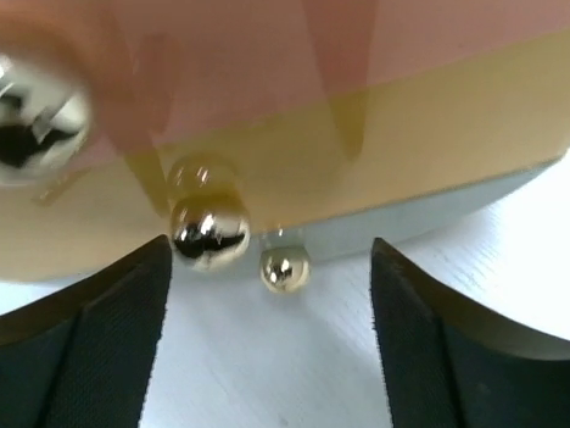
From the camera, how far is the point at (x=552, y=326)?
=> 223mm
Range to the point at (x=439, y=56)?
=> 93mm
Depth estimate for the point at (x=73, y=359), please.
=> 84mm
How far is the point at (x=446, y=194) from me, looking through this camera?
=> 162mm
Say whether the point at (x=67, y=256) is located less than 90mm from the camera that shot this. Yes or no?
=> no
Find the depth of the point at (x=518, y=165).
=> 149mm
Report the depth value at the point at (x=225, y=321).
=> 267mm
Give the 3D distance separating the point at (x=446, y=194) and the point at (x=73, y=359).
=> 125mm
